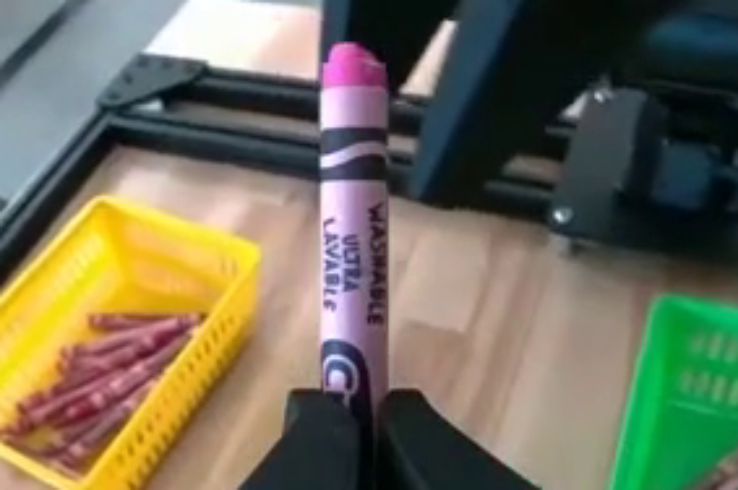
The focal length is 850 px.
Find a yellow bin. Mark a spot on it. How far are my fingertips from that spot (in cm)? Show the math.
Where the fingertips would meet: at (365, 437), depth ≈ 11.0 cm
Yellow bin: at (134, 259), depth ≈ 48.8 cm
Ahead = object depth - fingertip depth = 48.8 - 11.0 = 37.8 cm
Right of the fingertips ≈ -9.8 cm
Down from the fingertips ≈ -3.6 cm
Distance = √(ahead² + right² + down²) = √(37.8² + (-9.8)² + (-3.6)²) = 39.2 cm
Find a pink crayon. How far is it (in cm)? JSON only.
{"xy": [353, 74], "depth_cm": 10.2}
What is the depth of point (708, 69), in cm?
35.9
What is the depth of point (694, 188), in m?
0.422
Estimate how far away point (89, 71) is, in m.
2.244
